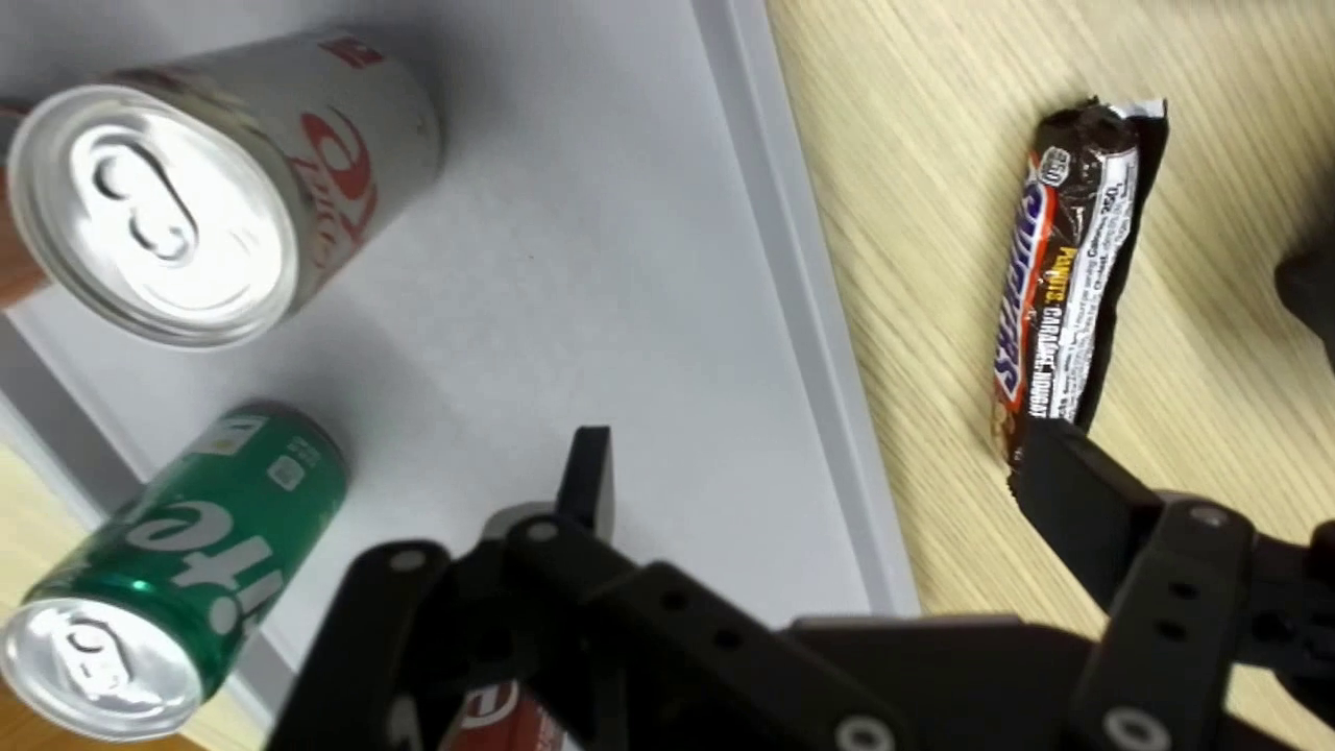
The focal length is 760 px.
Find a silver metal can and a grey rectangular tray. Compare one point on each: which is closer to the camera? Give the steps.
Silver metal can: pixel (262, 177), depth ≈ 14.6 cm
Grey rectangular tray: pixel (626, 292), depth ≈ 26.9 cm
Compare the depths: 14.6 < 26.9
Closer to the camera: silver metal can
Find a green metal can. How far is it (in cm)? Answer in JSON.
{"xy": [199, 564], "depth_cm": 22.1}
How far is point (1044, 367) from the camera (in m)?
0.251
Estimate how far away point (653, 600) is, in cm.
8.9
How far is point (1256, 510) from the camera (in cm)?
31.2
